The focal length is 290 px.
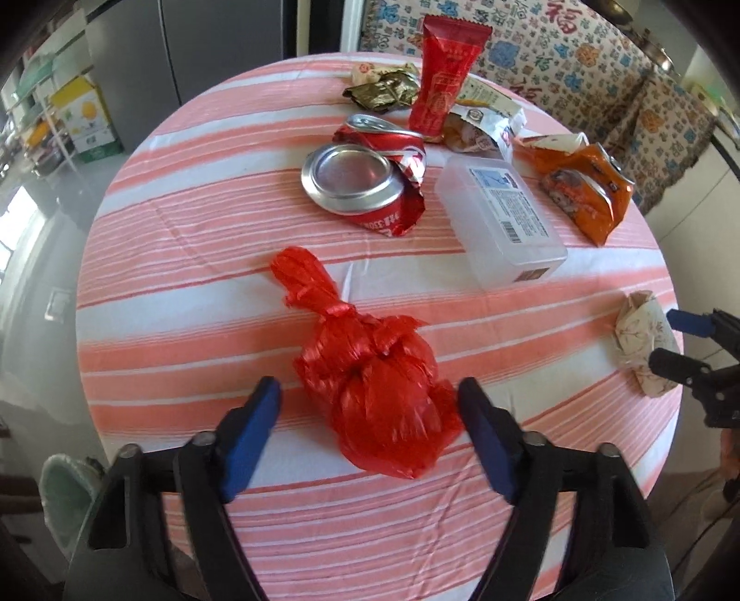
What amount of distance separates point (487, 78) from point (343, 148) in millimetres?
855

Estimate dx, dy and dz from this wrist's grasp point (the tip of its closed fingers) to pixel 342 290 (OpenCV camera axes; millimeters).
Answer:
(-11, -43, 19)

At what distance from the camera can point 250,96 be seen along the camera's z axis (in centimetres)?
23.1

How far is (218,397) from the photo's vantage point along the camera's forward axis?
12.0 cm

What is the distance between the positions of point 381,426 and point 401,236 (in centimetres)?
11.1

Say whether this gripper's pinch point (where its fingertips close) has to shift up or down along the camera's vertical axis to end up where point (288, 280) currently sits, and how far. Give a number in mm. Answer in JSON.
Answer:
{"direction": "up", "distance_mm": 47}

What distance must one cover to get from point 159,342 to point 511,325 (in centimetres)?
19.9

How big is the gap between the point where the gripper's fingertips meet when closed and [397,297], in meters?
0.049

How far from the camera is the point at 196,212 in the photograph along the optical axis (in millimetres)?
165

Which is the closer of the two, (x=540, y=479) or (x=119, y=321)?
(x=540, y=479)

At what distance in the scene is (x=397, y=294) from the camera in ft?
0.502

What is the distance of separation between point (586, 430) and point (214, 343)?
0.226 metres

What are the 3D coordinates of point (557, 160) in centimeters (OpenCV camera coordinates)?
(18.8, -14.2, 20.7)

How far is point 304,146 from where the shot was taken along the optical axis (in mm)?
197

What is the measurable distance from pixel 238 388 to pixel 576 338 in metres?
0.206

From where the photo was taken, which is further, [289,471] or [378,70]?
[378,70]

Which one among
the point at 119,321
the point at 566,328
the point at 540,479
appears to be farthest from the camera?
the point at 566,328

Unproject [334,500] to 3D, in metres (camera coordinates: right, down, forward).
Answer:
(-0.013, 0.086, 0.107)

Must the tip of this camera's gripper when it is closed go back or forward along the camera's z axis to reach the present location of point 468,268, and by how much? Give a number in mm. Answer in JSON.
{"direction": "forward", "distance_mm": 36}

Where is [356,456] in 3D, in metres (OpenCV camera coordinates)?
(-0.003, 0.057, 0.100)

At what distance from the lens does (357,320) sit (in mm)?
121

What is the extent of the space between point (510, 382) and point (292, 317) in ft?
0.399

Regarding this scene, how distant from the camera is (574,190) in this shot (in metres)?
0.190

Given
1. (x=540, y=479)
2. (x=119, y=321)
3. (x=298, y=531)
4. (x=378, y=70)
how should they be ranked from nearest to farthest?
1. (x=540, y=479)
2. (x=298, y=531)
3. (x=119, y=321)
4. (x=378, y=70)

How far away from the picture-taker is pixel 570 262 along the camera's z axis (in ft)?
0.599

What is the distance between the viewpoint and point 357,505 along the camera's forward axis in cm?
10.7
